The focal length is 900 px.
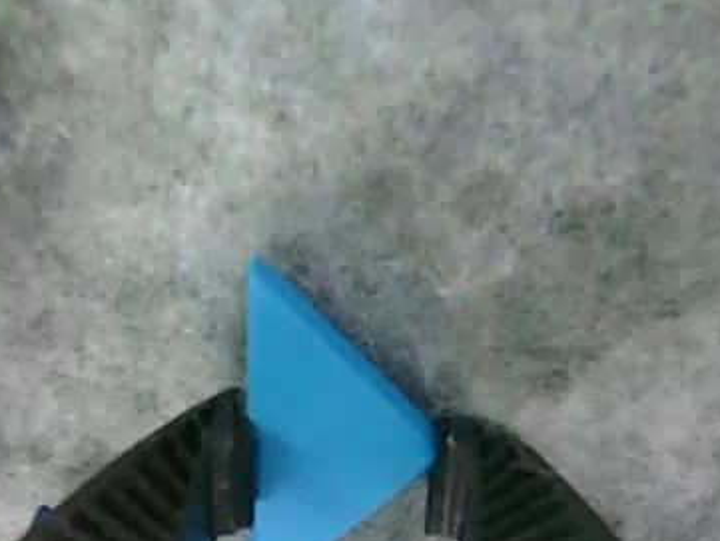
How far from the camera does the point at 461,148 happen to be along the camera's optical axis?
106 millimetres

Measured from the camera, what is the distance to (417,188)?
0.355 ft

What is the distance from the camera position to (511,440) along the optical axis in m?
0.113

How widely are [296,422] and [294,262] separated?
0.020 meters

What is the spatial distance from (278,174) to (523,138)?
29 mm

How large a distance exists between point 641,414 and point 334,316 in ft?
0.139

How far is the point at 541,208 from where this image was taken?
0.359 ft

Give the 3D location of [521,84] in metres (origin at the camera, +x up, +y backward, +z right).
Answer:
(0.021, -0.103, 0.018)

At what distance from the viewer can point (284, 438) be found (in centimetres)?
11.2

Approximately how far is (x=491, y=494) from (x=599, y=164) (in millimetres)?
40

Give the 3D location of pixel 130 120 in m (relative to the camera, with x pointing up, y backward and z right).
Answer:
(0.017, -0.104, -0.027)

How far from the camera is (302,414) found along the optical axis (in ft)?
0.361

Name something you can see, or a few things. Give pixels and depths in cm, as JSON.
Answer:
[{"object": "light blue triangle", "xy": [320, 404], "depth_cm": 10.9}]

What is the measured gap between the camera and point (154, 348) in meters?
0.116

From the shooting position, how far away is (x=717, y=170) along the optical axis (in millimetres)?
108
